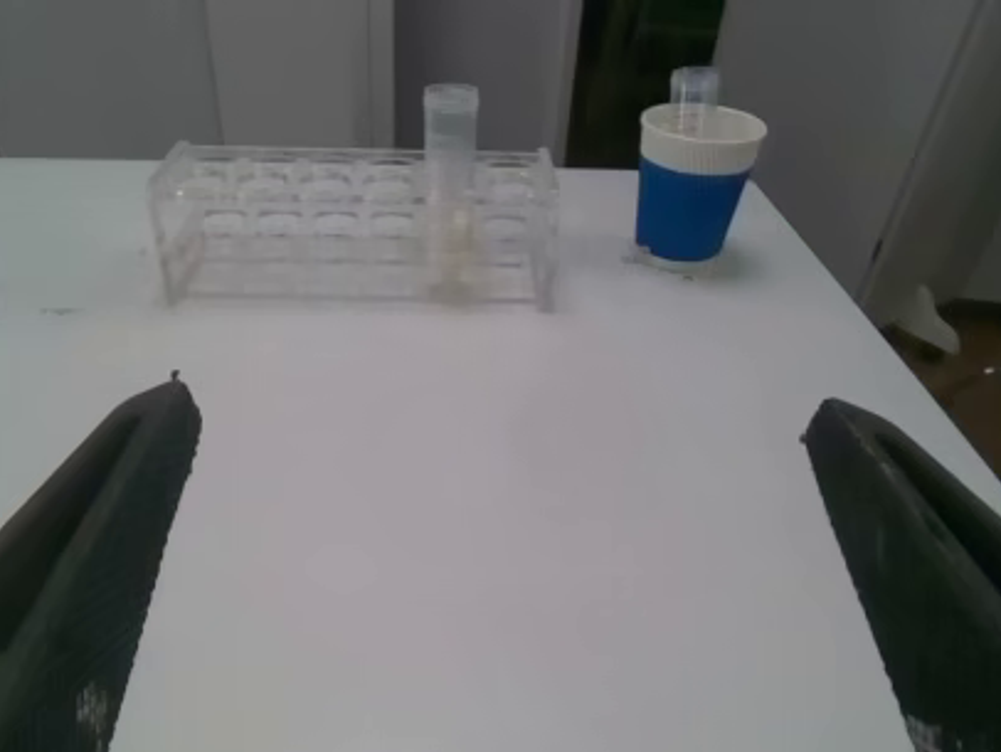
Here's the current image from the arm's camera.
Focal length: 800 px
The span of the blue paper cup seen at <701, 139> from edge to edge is 6 cm.
